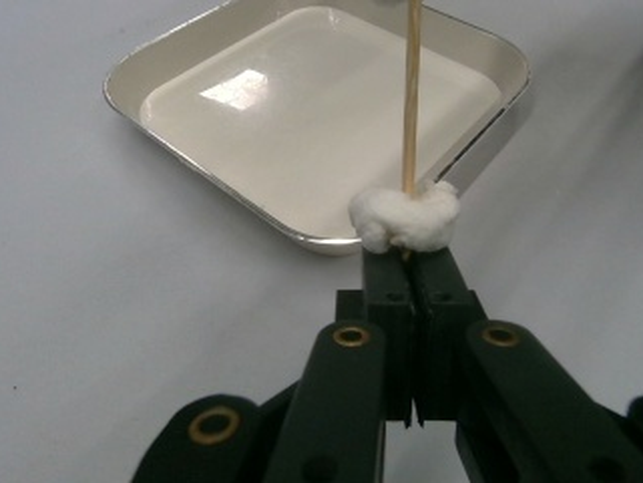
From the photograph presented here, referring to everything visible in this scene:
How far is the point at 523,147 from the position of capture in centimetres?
18.9

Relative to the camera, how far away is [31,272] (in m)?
0.162

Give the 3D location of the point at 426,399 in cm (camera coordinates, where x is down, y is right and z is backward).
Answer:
(2.8, 1.9, -7.5)

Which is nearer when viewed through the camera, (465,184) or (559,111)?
(465,184)

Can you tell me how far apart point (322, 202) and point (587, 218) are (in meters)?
0.106

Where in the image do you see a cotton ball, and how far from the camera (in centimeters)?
(404, 216), 8.1 centimeters

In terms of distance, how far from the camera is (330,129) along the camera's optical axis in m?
0.197

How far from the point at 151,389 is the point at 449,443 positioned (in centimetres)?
9.0

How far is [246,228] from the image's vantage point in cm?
16.9

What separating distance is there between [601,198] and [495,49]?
0.090 metres

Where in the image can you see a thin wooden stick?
(412, 95)

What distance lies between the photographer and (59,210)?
17.8 cm

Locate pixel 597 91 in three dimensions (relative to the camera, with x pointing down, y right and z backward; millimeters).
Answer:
(-76, 140, -209)

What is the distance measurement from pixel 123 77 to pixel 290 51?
0.083 metres

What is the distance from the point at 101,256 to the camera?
0.165 metres

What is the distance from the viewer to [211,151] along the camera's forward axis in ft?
0.625

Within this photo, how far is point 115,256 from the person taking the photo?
164mm

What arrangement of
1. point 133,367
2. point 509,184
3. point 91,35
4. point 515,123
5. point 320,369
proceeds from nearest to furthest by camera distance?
1. point 320,369
2. point 133,367
3. point 509,184
4. point 515,123
5. point 91,35

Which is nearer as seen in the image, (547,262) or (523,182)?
(547,262)
